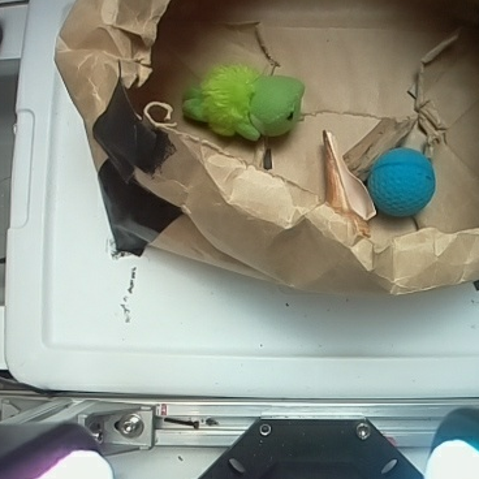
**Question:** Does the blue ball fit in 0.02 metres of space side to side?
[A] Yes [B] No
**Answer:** B

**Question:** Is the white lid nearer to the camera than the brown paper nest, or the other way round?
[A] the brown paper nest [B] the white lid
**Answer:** A

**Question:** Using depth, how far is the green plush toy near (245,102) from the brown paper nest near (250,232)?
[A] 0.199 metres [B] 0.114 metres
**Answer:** B

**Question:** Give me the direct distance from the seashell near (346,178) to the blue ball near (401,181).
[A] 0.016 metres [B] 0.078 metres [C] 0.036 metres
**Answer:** C

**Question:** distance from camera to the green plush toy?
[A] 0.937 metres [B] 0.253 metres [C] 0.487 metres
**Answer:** B

